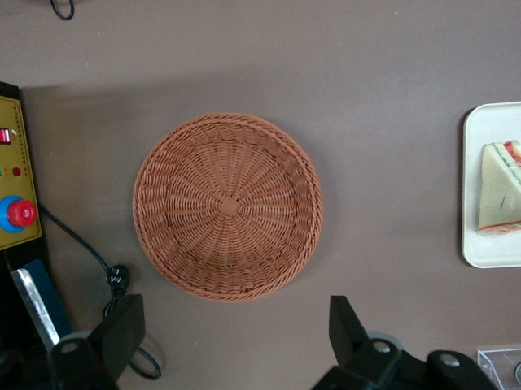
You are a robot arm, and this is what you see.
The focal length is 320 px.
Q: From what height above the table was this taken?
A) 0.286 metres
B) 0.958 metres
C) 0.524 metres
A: C
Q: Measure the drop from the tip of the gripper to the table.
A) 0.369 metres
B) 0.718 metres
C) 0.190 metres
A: A
